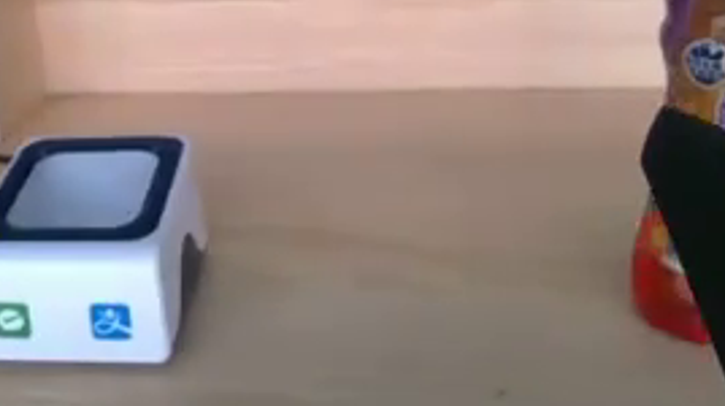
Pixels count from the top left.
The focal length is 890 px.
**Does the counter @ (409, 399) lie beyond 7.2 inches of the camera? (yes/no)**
yes

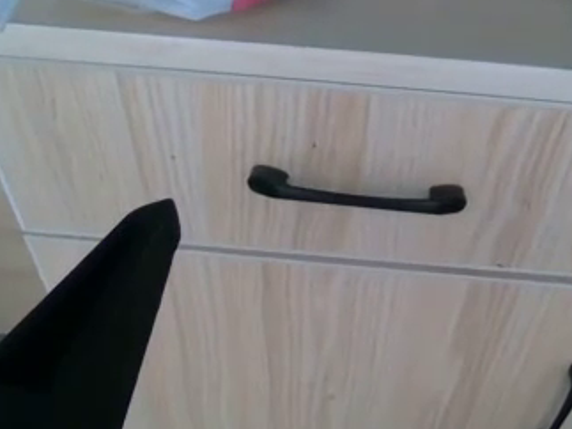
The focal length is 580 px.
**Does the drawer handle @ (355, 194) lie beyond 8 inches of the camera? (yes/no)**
yes

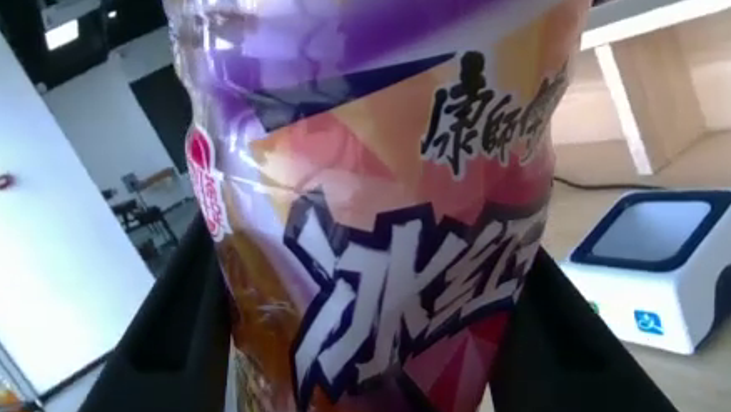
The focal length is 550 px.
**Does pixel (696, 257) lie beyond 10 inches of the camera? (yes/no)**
yes

